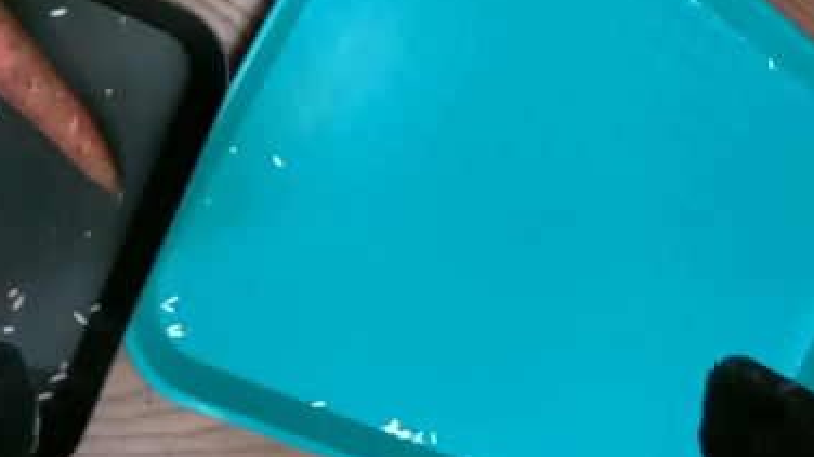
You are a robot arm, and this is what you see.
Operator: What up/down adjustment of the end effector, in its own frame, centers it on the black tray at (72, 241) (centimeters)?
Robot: 9.1 centimeters down
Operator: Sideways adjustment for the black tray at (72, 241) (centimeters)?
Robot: 12.1 centimeters left
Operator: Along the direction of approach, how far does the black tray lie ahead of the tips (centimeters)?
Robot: 16.5 centimeters
